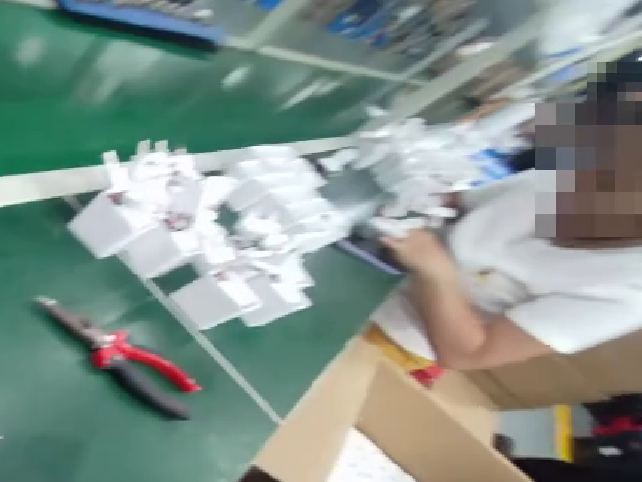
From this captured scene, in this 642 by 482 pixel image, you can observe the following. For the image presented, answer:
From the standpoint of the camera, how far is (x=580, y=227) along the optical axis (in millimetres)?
934

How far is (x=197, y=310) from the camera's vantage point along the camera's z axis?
455 mm

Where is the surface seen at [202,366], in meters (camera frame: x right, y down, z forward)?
(-0.088, 0.142, 0.406)

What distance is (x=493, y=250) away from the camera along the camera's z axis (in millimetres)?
1023

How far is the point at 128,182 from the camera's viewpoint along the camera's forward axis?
39.1 centimetres

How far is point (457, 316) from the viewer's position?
0.955m

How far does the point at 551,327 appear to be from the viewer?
936mm

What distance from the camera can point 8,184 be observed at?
0.363 metres

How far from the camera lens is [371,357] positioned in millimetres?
863

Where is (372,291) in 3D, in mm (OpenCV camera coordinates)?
(71, 100, 814)

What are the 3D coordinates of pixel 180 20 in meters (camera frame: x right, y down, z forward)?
(-0.278, -0.602, 1.058)

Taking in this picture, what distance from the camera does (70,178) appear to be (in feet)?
1.449
